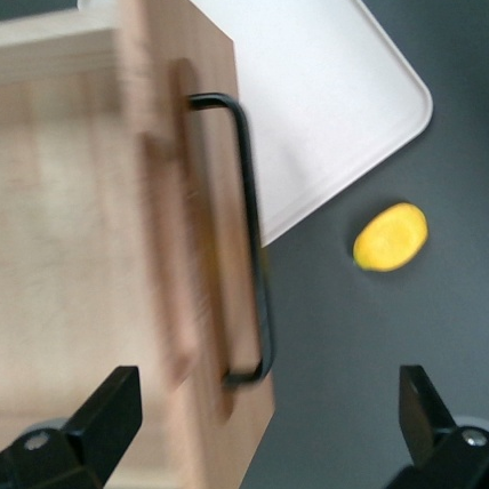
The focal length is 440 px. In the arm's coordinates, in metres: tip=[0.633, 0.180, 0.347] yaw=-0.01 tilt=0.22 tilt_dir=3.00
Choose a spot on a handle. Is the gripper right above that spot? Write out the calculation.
Handle: pixel (210, 101)
Spot straight below the gripper: (353, 236)
Offset right in the picture ≈ -0.042 m
Offset up in the picture ≈ 0.107 m
Picture right, in the arm's axes = (cos(yaw), sin(yaw)) = (cos(-0.01), sin(-0.01)) = (1.000, -0.010)
Picture up, in the arm's axes = (-sin(yaw), cos(yaw)) = (0.010, 1.000)
Move = offset right × picture right + offset up × picture up = -0.042 × (1.000, -0.010) + 0.107 × (0.010, 1.000) = (-0.041, 0.107) m
Target = tip + move = (0.633, 0.180) + (-0.041, 0.107) = (0.592, 0.287) m
Distance to move = √((-0.041)² + 0.107²) = 0.115 m
Lined up (within 0.02 m)? 0.115 ≥ 0.02, so no
